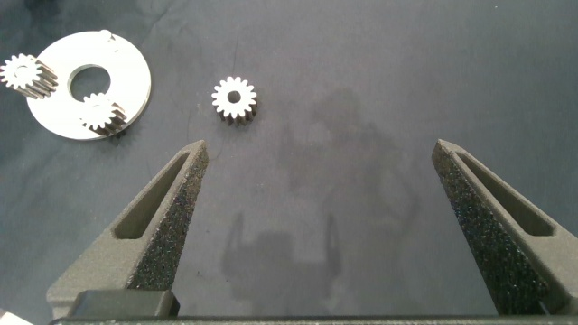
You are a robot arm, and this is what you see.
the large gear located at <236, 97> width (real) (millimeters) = 48
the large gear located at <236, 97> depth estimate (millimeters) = 351
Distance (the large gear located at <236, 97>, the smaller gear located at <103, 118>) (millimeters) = 144
